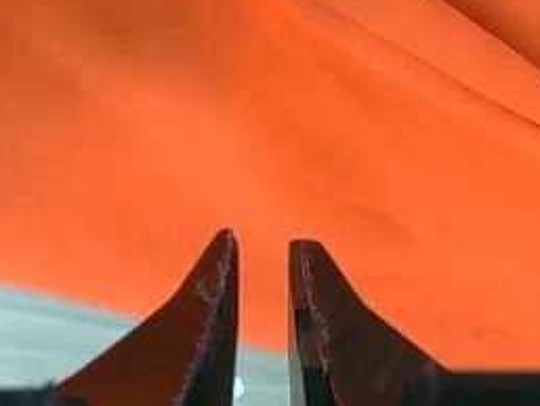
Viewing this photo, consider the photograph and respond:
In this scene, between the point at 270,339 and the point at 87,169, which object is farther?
the point at 270,339

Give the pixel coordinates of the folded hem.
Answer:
[53,38]

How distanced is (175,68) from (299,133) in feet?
0.135

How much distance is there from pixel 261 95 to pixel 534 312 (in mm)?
165

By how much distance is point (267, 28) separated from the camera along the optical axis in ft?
0.619

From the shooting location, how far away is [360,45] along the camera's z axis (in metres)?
0.194

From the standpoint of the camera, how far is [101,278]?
213mm

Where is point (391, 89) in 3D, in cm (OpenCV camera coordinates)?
(3.2, -3.0, 21.5)

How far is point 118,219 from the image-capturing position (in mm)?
205

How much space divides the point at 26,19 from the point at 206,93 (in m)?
0.046

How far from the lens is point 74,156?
0.621 ft

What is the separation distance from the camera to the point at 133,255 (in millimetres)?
213

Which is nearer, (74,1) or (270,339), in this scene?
(74,1)

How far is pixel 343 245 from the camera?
0.799 feet

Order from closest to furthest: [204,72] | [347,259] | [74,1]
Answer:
1. [74,1]
2. [204,72]
3. [347,259]

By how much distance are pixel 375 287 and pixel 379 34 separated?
95mm

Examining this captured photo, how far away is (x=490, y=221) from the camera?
0.268 m

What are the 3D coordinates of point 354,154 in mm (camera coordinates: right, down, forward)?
(23, -13, 224)
